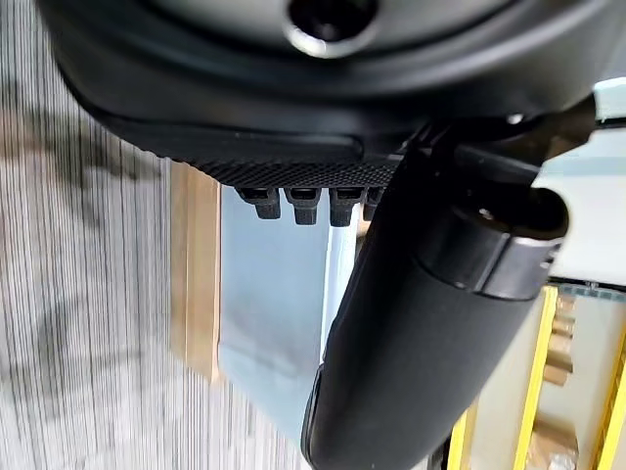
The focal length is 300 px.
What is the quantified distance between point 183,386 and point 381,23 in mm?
902

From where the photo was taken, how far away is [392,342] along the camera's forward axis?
0.221 ft

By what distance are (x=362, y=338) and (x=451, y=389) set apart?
23mm

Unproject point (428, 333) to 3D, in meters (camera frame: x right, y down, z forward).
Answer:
(0.022, 0.019, 0.064)

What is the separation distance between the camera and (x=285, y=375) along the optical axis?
0.407 metres

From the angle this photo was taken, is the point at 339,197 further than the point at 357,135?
Yes

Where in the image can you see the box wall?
(274,304)

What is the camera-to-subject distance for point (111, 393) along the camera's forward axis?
0.634 meters

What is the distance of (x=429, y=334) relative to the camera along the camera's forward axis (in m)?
0.064

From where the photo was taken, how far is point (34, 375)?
0.532 metres

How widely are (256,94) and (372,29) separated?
0.020 meters

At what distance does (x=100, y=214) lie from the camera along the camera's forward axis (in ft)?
1.872

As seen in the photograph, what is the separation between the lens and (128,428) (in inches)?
26.51

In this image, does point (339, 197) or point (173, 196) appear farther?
point (173, 196)

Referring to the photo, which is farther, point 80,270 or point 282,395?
point 80,270

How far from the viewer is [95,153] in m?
0.550

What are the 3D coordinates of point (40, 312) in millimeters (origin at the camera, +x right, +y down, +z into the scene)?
(-516, 116, 527)

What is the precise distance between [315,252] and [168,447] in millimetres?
758
